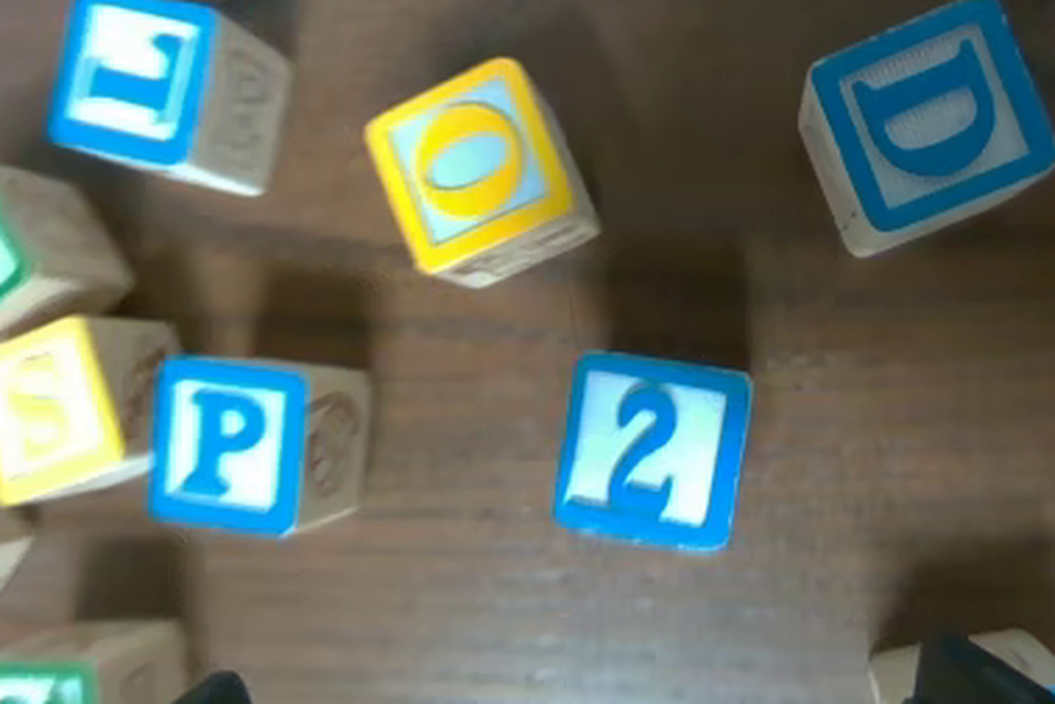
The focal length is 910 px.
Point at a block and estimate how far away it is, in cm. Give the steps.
Location: (484, 182)
Endpoints: (394, 214), (562, 140)
Span in pixels = √((562 - 394)² + (214 - 140)²) = 184 px
Real span ≈ 3.2 cm
Depth = focal length × real span / span in pixels = 910 × 3.2 / 184 = 15.8 cm
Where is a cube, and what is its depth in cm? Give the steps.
Location: (922, 124)
Endpoints: (885, 33), (962, 219)
Span in pixels = √((962 - 885)² + (219 - 33)²) = 201 px
Real span ≈ 3.2 cm
Depth = focal length × real span / span in pixels = 910 × 3.2 / 201 = 14.5 cm
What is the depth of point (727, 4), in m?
0.18
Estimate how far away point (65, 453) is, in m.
0.17
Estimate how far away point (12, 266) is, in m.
0.17
